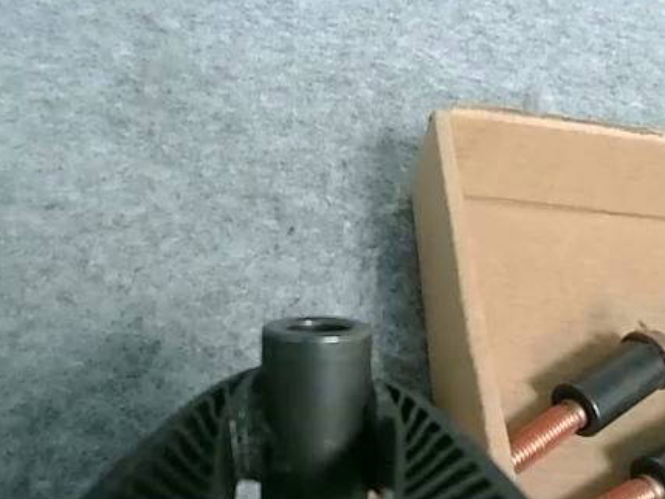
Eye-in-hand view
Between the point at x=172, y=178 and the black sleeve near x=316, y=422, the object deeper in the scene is the point at x=172, y=178.
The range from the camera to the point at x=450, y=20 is 34.1 cm.
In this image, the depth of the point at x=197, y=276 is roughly 21.7 cm.
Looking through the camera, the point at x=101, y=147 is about 24.3 cm away.
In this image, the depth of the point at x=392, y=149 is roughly 27.3 cm.
